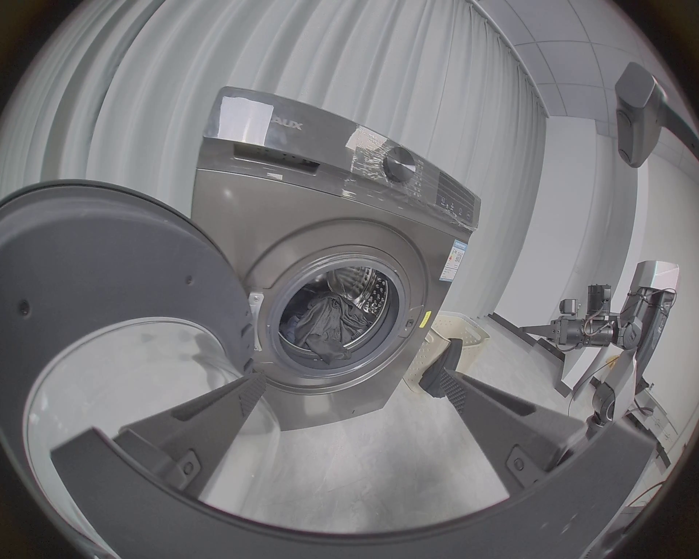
**Compared with the spot at [382, 111], is the spot at [225, 410] farther from the camera?**
no

**What's the z-distance of the spot at [309, 271] from the camera in inches?**
12.6

**The spot at [453, 295] and the spot at [357, 206]: which is further from the camera?**
spot at [453, 295]

**depth check: the spot at [358, 361] beyond the spot at [292, 170]?**
yes

**How far is it from the spot at [453, 295] over to the spot at [309, 271] in inches?**
57.3

